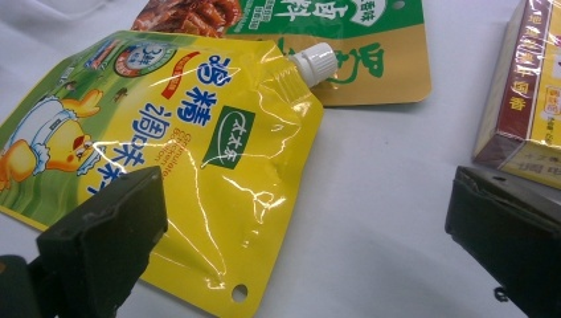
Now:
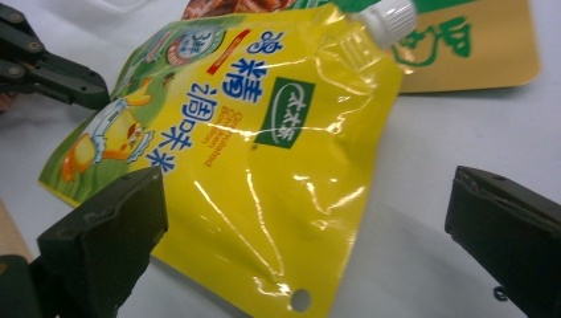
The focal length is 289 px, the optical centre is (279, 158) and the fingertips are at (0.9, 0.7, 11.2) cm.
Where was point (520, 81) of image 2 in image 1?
[417, 98]
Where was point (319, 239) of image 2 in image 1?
[256, 244]
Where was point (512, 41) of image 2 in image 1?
[413, 66]
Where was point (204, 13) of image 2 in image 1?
[153, 26]
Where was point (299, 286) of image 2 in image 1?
[239, 282]
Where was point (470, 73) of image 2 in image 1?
[381, 90]
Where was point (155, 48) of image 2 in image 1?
[102, 55]
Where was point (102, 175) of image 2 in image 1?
[47, 186]
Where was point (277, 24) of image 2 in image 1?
[224, 51]
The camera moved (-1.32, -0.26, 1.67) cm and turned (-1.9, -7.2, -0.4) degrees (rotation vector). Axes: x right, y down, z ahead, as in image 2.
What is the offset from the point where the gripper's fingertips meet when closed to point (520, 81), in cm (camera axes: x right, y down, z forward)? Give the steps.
Match in image 1: (417, 98)
Lens distortion: small
Without the rotation = (417, 98) rotated by (1.9, 7.2, 0.4) degrees = (467, 84)
Parallax in x = 467 - 520 = -53 px
Pixels from centre = 467 - 279 = 188 px
Depth = (focal length * move right - pixels from centre * move ahead) / parallax = (289 * (-1.32) - 188 * 1.67) / (-53) = (-381.48 - 313.96) / (-53) = -695.44 / (-53) = 13.1 cm
Right of the camera = (x - centre x) * depth / focal length = (520 - 279) * 13.1 / 289 = 10.9 cm
Down from the camera = (y - centre y) * depth / focal length = (81 - 158) * 13.1 / 289 = -3.5 cm
From the fingertips = (right, down, depth) - fingertips = (10.9, -3.5, 13.1) - (0.9, 0.7, 11.2) = (10.0, -4.2, 1.9) cm
Would the fingertips close on that exact spot? no
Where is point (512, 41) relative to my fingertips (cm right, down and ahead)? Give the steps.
Match in image 1: (413, 66)
Lens distortion: small
Without the rotation = (413, 66) rotated by (1.9, 7.2, 0.4) degrees = (463, 49)
Parallax in x = 463 - 512 = -49 px
Pixels from centre = 463 - 279 = 184 px
Depth = (focal length * move right - pixels from centre * move ahead) / parallax = (289 * (-1.32) - 184 * 1.67) / (-49) = (-381.48 - 307.28) / (-49) = -688.76 / (-49) = 14.1 cm
Right of the camera = (x - centre x) * depth / focal length = (512 - 279) * 14.1 / 289 = 11.4 cm
Down from the camera = (y - centre y) * depth / focal length = (41 - 158) * 14.1 / 289 = -5.7 cm
From the fingertips = (right, down, depth) - fingertips = (11.4, -5.7, 14.1) - (0.9, 0.7, 11.2) = (10.5, -6.4, 2.9) cm
Would the fingertips close on that exact spot? no
